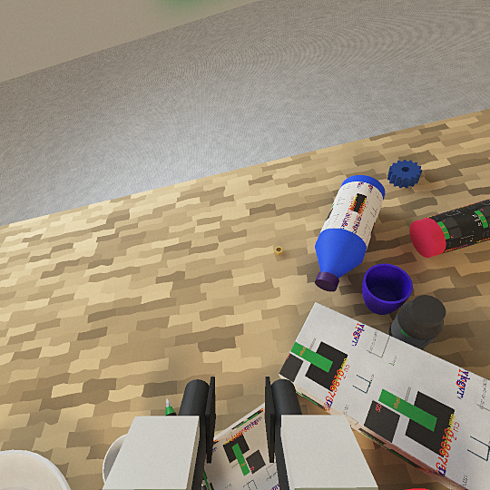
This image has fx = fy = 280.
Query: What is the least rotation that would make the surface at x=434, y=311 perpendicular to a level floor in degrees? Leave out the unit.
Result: 90
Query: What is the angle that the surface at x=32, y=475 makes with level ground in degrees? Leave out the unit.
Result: 19
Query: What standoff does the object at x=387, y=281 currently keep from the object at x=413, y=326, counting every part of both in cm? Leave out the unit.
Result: 0.4
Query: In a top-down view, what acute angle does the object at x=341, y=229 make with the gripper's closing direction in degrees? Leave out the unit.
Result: 62
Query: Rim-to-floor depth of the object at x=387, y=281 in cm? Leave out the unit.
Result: 4.8
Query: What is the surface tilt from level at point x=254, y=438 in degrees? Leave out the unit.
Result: 0
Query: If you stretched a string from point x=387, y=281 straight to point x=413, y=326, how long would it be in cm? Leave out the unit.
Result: 9.2
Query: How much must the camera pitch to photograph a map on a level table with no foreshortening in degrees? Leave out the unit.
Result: 37
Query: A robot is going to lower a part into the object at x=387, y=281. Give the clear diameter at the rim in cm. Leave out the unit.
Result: 4.9
